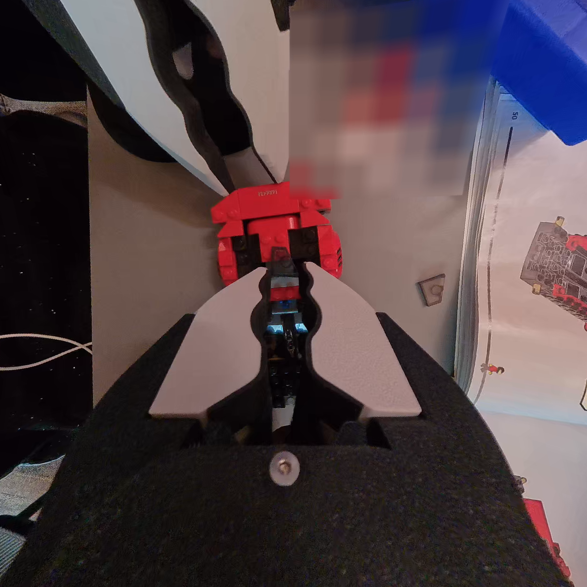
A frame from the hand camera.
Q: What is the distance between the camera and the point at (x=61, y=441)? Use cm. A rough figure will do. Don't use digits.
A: twenty-nine centimetres
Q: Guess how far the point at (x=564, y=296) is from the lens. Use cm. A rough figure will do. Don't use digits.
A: fourteen centimetres
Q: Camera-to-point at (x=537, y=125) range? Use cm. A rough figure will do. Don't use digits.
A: fourteen centimetres
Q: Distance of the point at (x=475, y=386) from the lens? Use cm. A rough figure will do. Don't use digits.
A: fifteen centimetres
